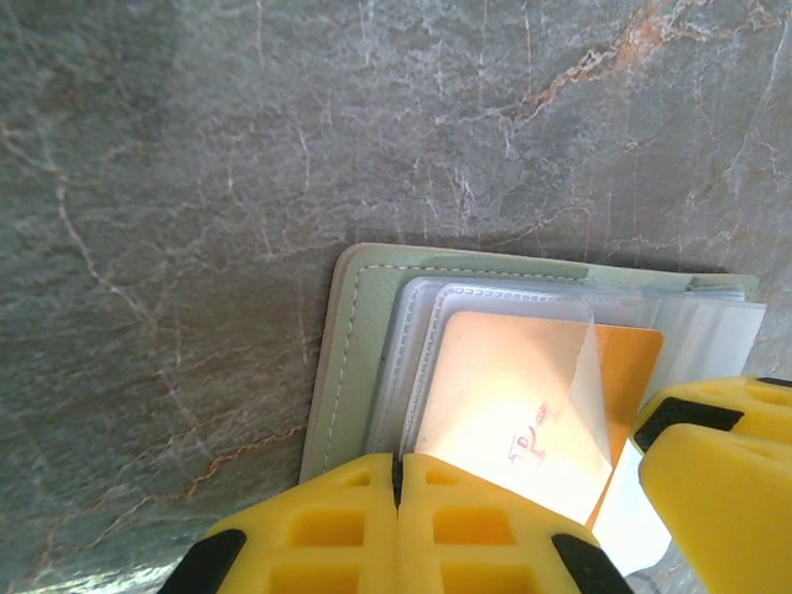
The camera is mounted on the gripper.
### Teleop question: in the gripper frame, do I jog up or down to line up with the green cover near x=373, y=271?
up

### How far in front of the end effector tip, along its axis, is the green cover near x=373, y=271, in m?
0.006

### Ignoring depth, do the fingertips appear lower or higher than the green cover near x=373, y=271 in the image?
lower

